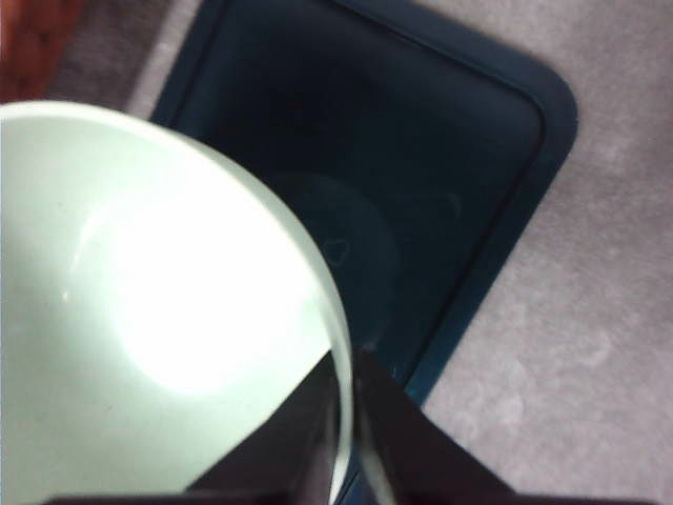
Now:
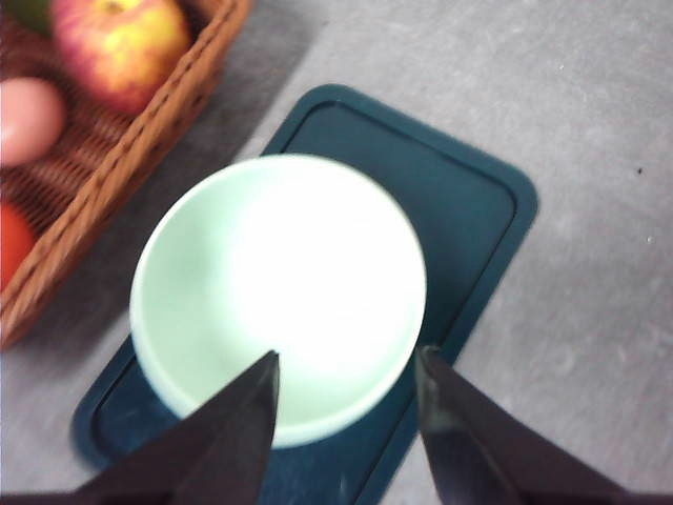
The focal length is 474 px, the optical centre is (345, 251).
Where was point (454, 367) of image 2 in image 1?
[449, 359]
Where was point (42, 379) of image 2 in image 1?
out of view
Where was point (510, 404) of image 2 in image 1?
[520, 404]
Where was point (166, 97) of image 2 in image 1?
out of view
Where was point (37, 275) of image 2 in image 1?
out of view
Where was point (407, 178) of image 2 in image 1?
[381, 94]
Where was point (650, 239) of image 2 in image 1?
out of view
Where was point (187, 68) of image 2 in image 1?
out of view
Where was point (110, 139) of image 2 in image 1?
out of view
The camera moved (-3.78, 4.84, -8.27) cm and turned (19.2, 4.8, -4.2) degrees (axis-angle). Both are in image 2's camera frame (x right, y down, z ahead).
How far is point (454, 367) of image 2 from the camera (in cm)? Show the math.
Match in image 1: (449, 359)
Lens distortion: small
Without the rotation = (449, 359) rotated by (-19.2, -4.8, 4.2) degrees = (405, 552)
Shift in y = 552 - 367 = 185 px
Pixels from centre = 552 - 251 = 301 px
Depth = (focal length · move down - pixels from centre · move ahead) / shift = (474 · 4.84 - 301 · (-8.27)) / 185 = (2294.16 - (-2489.27)) / 185 = 4783.43 / 185 = 25.9 cm
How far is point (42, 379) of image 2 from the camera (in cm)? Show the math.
Match in image 1: out of view, so can't triangulate
Estimated depth ≈ 27.2 cm
